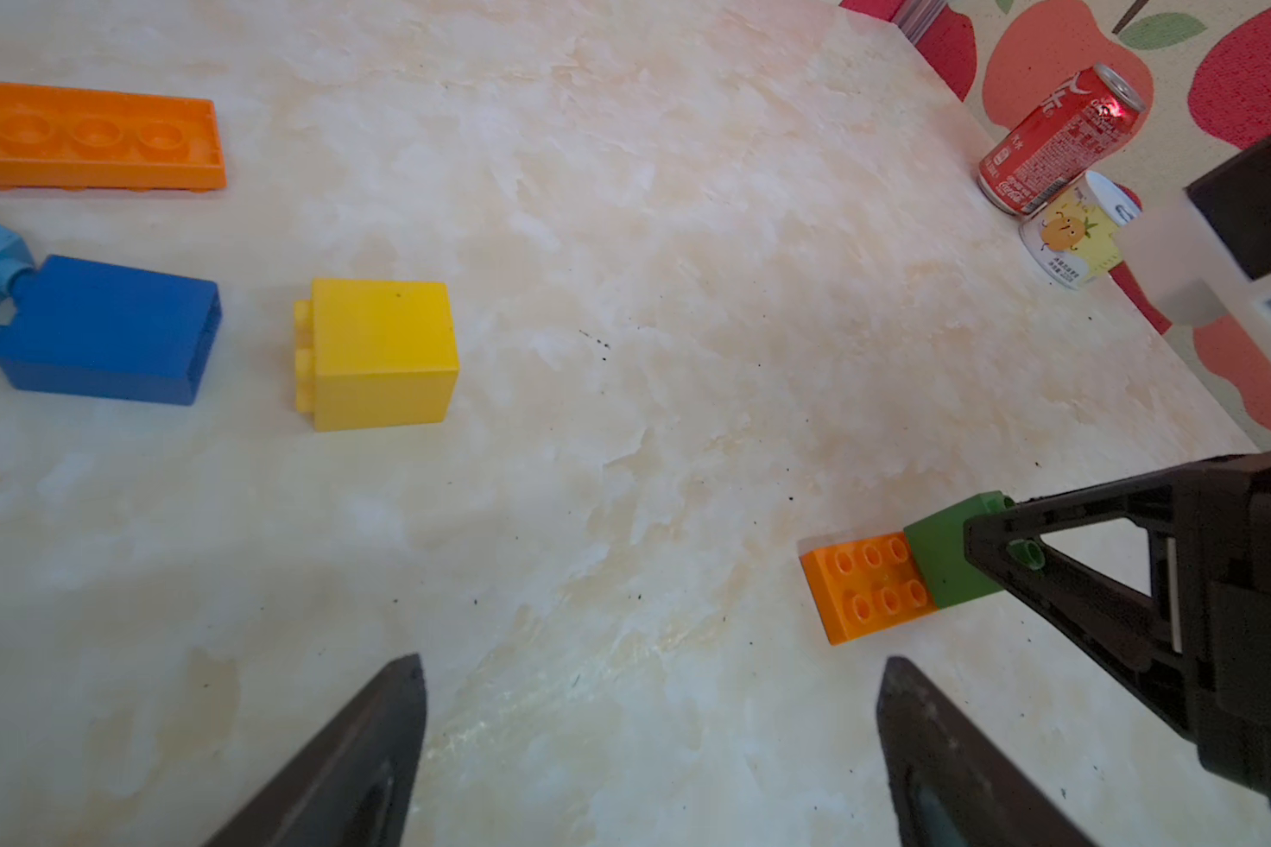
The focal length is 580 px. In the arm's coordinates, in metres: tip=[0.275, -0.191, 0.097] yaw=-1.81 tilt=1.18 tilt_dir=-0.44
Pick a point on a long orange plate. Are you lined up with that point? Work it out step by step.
Long orange plate: at (85, 136)
Where the gripper would land, going straight down: (511, 745)
Error right in the image ≈ -0.164 m
Error up in the image ≈ 0.148 m
Image right, in the arm's axes = (cos(yaw), sin(yaw)) = (cos(-1.81), sin(-1.81)) = (-0.237, -0.972)
Image up, in the arm's axes = (-sin(yaw), cos(yaw)) = (0.972, -0.237)
Move = error right * image right + error up * image up = -0.164 * (-0.237, -0.972) + 0.148 * (0.972, -0.237) = (0.183, 0.124) m
Target = tip + move = (0.275, -0.191) + (0.183, 0.124) = (0.458, -0.067) m
Distance to move = sqrt(0.183^2 + 0.124^2) = 0.221 m
Lined up (within 0.02 m)? 0.221 >= 0.02, so no
